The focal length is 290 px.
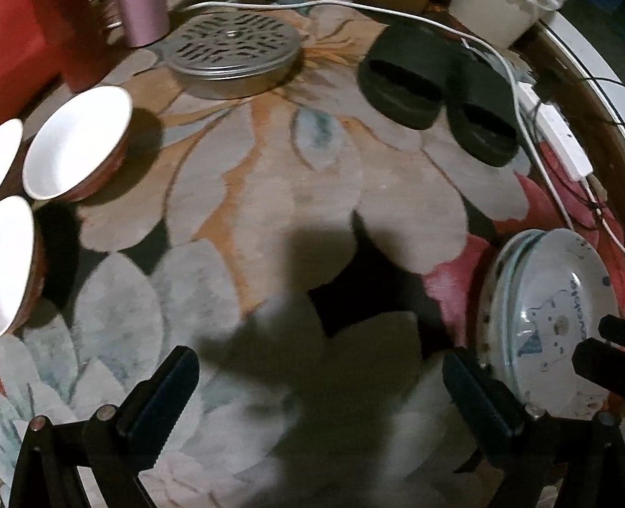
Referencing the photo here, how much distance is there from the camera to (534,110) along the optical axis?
312 mm

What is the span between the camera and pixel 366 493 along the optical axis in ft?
0.531

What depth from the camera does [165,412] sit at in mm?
79

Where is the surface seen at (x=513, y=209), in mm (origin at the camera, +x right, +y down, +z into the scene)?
(217, -51, 263)

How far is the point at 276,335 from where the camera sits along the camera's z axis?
0.190 meters

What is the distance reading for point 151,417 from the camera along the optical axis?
70 millimetres

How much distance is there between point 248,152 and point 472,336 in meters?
0.240

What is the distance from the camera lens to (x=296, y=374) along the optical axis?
184mm

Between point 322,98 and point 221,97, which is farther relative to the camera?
point 322,98

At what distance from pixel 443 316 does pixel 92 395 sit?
280 millimetres

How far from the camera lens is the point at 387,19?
34.4 cm

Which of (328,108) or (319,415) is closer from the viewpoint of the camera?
(319,415)

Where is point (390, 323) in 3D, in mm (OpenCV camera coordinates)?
(56, 51, 204)

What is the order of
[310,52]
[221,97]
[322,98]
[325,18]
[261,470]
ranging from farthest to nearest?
1. [325,18]
2. [310,52]
3. [322,98]
4. [221,97]
5. [261,470]

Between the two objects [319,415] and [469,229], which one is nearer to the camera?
[319,415]

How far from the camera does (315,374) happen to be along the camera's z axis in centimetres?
18.6

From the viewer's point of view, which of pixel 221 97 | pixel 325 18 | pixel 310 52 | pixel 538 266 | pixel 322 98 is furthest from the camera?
pixel 325 18

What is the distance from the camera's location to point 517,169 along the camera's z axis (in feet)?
0.937

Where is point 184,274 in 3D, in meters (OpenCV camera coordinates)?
(-0.090, 0.014, 0.192)

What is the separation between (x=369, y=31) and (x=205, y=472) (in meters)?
0.517

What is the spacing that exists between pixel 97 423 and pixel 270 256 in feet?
0.521

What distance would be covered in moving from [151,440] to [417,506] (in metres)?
0.220

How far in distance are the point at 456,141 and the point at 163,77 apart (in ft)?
1.062
